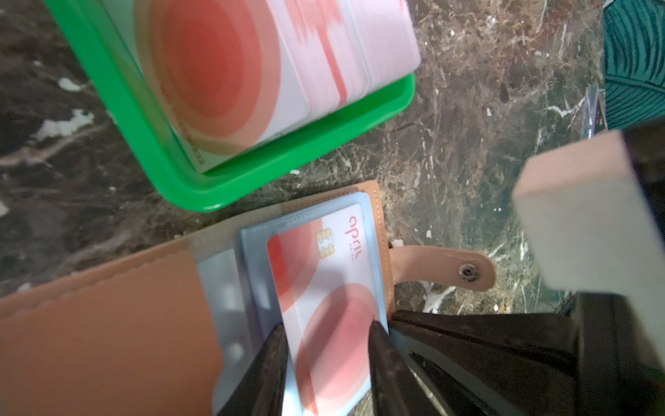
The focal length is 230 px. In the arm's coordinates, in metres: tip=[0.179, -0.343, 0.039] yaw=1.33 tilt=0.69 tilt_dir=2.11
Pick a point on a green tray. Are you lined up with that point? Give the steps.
Green tray: at (172, 172)
Where the gripper would land if lowered straight down: (311, 319)
Gap right in the picture ≈ -0.051 m
Gap up in the picture ≈ 0.057 m
Picture right, in the arm's axes = (cos(yaw), sin(yaw)) = (cos(1.33), sin(1.33)) = (0.238, 0.971)
Picture up, in the arm's axes = (-sin(yaw), cos(yaw)) = (-0.971, 0.238)
Move = gap right × picture right + gap up × picture up = -0.051 × (0.238, 0.971) + 0.057 × (-0.971, 0.238) = (-0.067, -0.036) m
Goal = tip + move = (0.179, -0.343) + (-0.067, -0.036) = (0.112, -0.379) m
Length of the move = √((-0.067)² + (-0.036)²) = 0.076 m
Lined up (within 0.02 m)? 0.076 ≥ 0.02, so no
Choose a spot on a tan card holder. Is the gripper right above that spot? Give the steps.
Tan card holder: at (108, 324)
Where the gripper would land if lowered straight down: (311, 319)
Gap right in the picture ≈ -0.072 m
Gap up in the picture ≈ 0.011 m (measured in the arm's xy plane; from this camera angle, the point appears below the landing spot)
Picture right, in the arm's axes = (cos(yaw), sin(yaw)) = (cos(1.33), sin(1.33)) = (0.238, 0.971)
Picture up, in the arm's axes = (-sin(yaw), cos(yaw)) = (-0.971, 0.238)
Move = gap right × picture right + gap up × picture up = -0.072 × (0.238, 0.971) + 0.011 × (-0.971, 0.238) = (-0.028, -0.067) m
Goal = tip + move = (0.179, -0.343) + (-0.028, -0.067) = (0.151, -0.410) m
Length of the move = √((-0.028)² + (-0.067)²) = 0.073 m
Lined up (within 0.02 m)? 0.073 ≥ 0.02, so no
